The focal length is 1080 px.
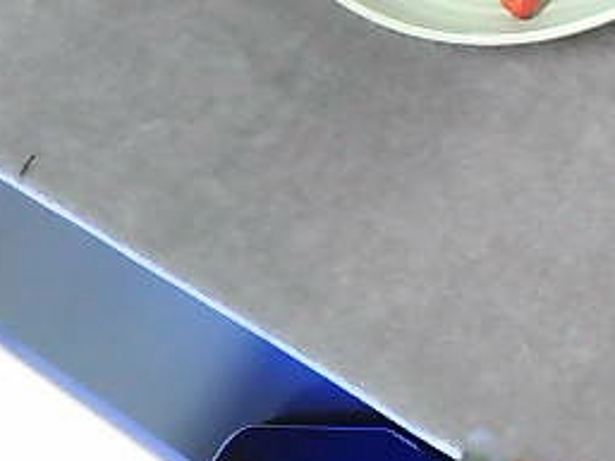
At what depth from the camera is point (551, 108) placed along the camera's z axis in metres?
0.353

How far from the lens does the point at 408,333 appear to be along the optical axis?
0.351 m

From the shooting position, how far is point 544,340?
1.095 ft

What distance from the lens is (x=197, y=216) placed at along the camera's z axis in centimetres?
39.0

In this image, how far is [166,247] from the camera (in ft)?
1.282

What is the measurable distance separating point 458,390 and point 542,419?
2.9cm

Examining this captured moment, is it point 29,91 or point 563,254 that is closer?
point 563,254

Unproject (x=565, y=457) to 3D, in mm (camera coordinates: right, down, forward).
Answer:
(79, 70, 322)

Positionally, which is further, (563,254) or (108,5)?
(108,5)

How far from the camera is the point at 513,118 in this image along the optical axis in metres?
0.357

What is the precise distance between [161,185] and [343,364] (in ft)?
0.315

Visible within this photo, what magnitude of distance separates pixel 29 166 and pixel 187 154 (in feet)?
0.202

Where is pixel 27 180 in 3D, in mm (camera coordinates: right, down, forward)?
(-99, -18, 418)

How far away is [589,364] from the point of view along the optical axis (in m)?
0.326

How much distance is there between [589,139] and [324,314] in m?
0.106

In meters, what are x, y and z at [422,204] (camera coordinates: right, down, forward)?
(0.038, -0.009, 0.361)

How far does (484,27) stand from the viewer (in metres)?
0.356

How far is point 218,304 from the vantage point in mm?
377

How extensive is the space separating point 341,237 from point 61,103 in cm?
12.3

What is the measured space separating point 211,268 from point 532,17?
0.139 m
